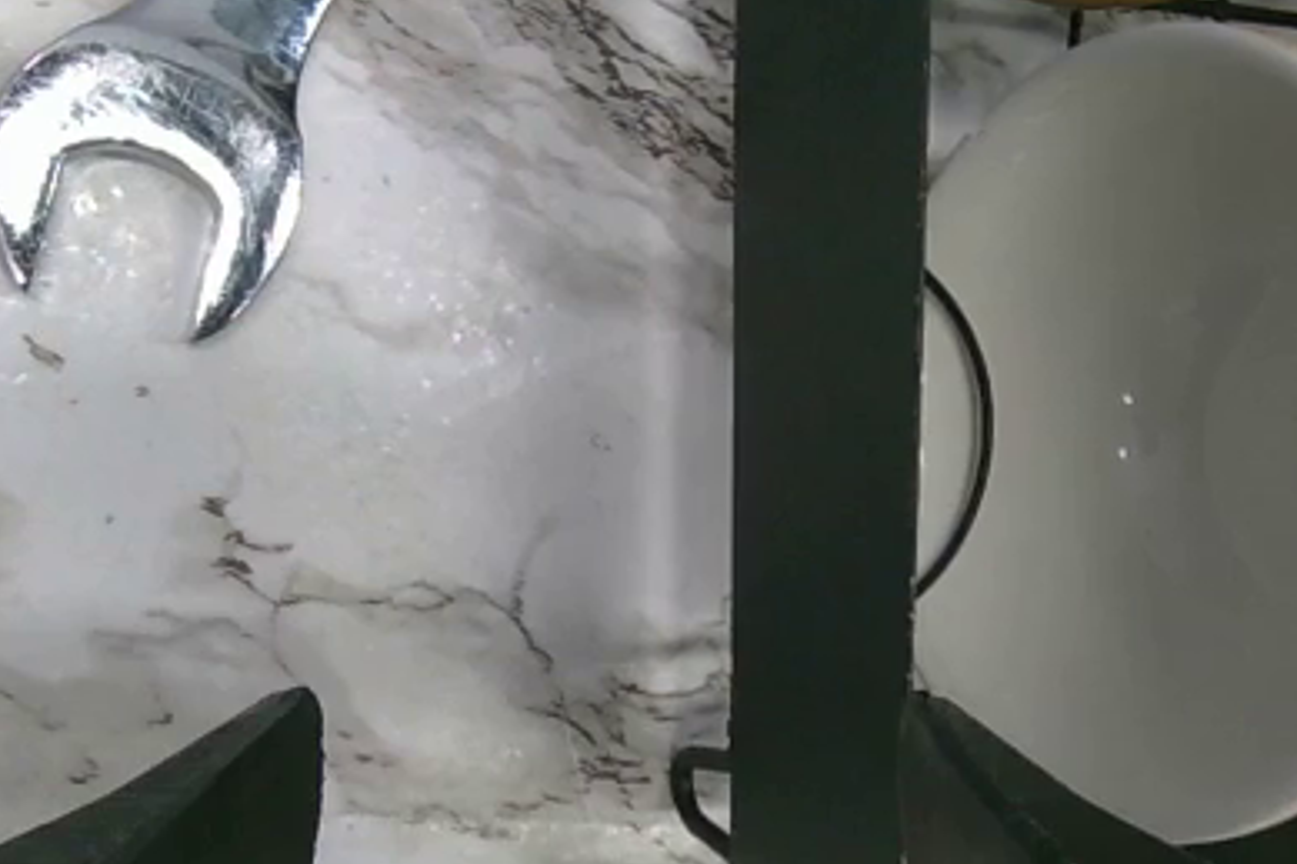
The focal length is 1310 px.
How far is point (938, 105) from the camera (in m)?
0.25
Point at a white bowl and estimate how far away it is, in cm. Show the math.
Location: (1291, 341)
Opposite edges: (1251, 828), (1276, 41)
Span in the image = √((1276 - 1251)² + (828 - 41)²) = 787 px
Actual span ≈ 10.0 cm
Distance from the camera = focal length · actual span / span in the image = 1310 · 10.0 / 787 = 16.6 cm
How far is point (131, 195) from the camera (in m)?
0.19
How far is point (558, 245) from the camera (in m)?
0.22
